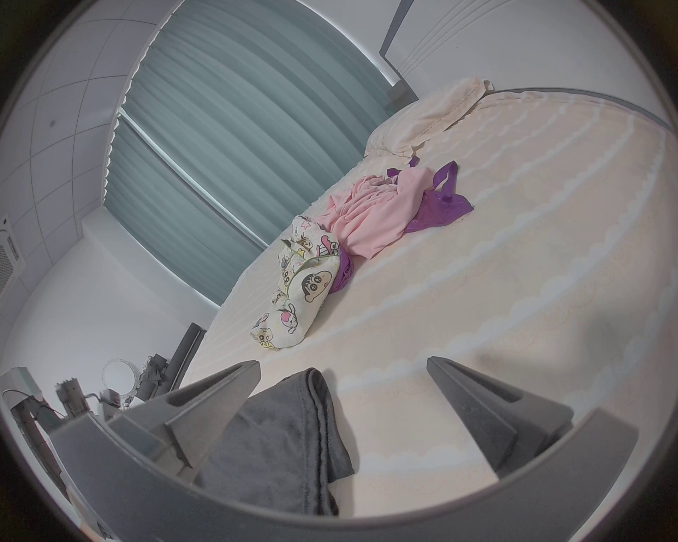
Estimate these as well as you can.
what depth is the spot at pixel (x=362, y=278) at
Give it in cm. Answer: ~27.6 cm
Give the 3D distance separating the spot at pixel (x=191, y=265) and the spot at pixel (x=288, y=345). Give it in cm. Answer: ~259.0 cm
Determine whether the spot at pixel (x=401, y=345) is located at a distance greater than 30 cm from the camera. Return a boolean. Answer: false
